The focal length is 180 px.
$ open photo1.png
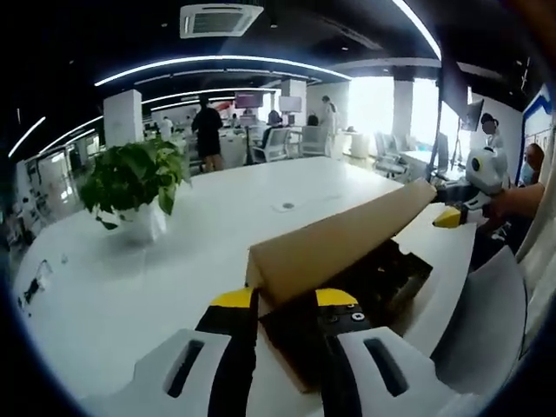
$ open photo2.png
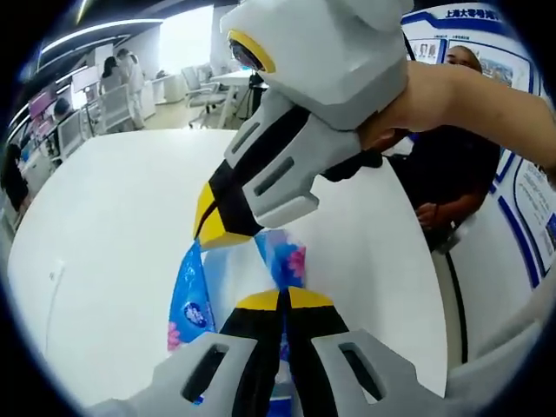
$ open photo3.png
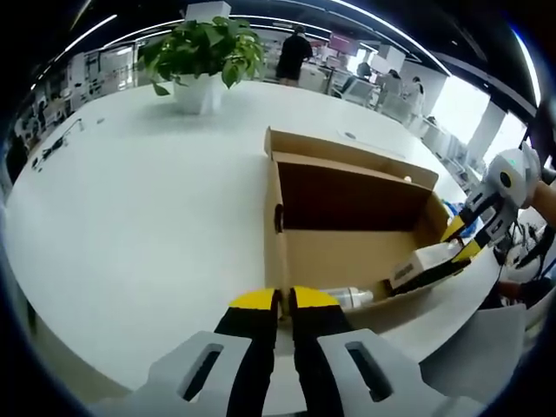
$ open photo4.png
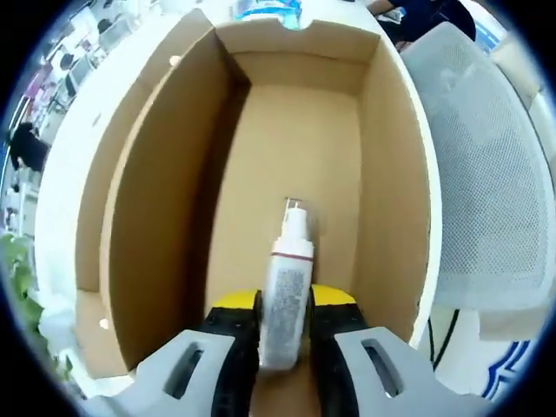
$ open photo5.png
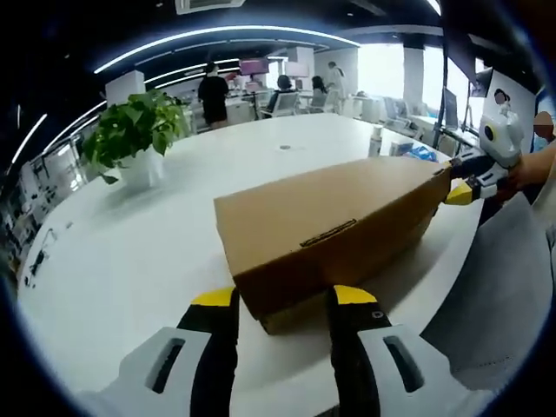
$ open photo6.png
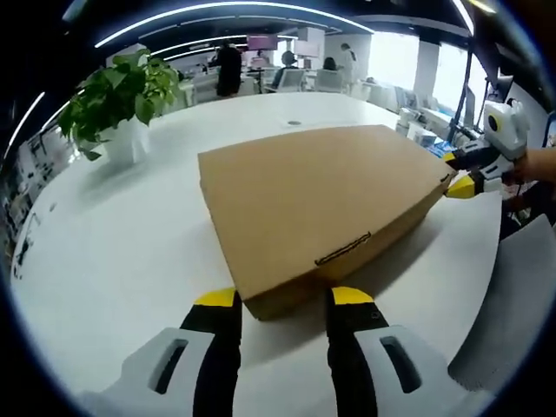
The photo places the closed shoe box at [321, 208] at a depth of 4.7 inches.
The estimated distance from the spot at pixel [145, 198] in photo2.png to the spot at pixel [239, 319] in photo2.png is 10.4 inches.
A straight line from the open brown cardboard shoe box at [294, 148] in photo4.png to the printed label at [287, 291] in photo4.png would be 4.9 inches long.
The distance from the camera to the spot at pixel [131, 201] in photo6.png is 9.9 inches.
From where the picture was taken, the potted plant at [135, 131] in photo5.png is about 12.7 inches away.
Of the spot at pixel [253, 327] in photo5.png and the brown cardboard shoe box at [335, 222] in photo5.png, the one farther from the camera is the spot at pixel [253, 327] in photo5.png.
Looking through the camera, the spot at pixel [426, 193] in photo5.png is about 5.7 inches away.
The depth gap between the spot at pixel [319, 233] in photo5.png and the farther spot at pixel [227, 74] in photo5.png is 191.0 inches.
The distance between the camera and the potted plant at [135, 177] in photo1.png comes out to 12.6 inches.
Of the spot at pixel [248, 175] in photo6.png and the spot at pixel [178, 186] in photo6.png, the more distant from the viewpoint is the spot at pixel [178, 186] in photo6.png.
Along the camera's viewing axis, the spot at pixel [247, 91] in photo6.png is 99.2 inches out.
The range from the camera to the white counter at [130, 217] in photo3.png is 7.8 inches.
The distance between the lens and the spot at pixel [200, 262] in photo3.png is 7.5 inches.
